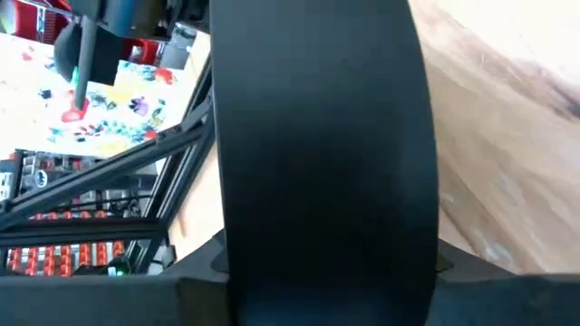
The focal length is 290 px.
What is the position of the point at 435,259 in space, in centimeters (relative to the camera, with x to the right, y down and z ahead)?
(3.1, 2.0, 6.1)

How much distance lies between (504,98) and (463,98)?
0.018 m

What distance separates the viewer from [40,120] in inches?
81.51

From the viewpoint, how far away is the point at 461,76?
0.487 feet

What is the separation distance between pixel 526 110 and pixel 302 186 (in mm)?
125

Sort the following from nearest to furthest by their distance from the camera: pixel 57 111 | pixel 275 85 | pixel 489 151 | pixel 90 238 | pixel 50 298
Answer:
pixel 50 298 → pixel 275 85 → pixel 489 151 → pixel 90 238 → pixel 57 111

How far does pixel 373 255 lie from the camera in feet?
0.197

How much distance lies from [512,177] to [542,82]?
0.042 m

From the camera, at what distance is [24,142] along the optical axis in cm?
212.6

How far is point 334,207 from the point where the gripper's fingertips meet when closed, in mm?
51

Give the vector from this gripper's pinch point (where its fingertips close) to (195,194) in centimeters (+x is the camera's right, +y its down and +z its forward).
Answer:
(-13.7, 2.5, 30.1)

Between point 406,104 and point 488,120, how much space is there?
0.107 meters

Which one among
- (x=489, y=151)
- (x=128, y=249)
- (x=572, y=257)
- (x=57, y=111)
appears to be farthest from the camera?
(x=57, y=111)

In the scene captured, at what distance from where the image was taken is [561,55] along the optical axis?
11.9 cm

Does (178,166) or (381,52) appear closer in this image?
(381,52)

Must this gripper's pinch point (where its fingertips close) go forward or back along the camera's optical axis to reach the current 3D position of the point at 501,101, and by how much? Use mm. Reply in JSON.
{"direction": "forward", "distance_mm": 25}

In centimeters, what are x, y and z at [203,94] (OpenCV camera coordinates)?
(-10.5, -8.7, 37.3)

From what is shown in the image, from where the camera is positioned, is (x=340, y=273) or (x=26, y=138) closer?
(x=340, y=273)

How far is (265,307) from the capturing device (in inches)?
2.39

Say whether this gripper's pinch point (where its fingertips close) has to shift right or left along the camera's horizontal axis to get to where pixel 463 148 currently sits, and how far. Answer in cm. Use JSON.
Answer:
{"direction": "right", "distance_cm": 7.8}

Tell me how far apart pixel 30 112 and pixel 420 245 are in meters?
2.670

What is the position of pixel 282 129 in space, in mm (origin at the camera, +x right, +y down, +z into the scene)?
(-1, -7, 59)

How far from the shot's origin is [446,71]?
15.5cm

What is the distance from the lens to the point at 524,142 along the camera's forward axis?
126 mm

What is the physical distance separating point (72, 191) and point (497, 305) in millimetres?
422

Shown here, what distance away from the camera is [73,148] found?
232.3 centimetres

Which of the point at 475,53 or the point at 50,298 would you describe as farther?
the point at 475,53
